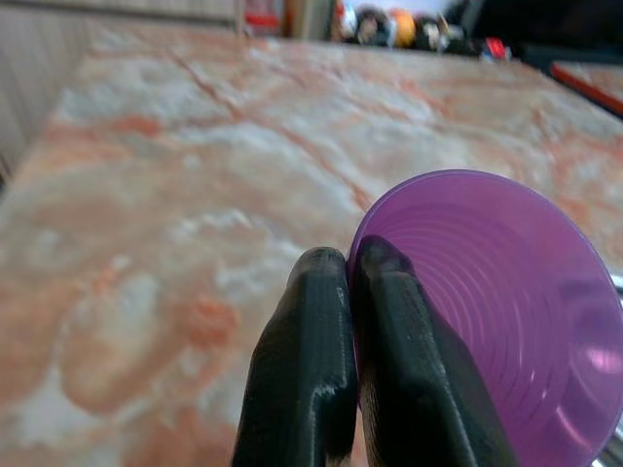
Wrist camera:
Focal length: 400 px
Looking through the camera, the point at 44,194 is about 32.5 centimeters away.
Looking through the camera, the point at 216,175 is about 37.9 centimeters away.
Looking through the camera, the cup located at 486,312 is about 13.0 centimeters away.
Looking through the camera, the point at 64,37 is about 79.7 centimeters away.
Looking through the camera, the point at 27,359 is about 21.9 centimeters away.
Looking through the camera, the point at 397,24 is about 130.0 centimeters away.
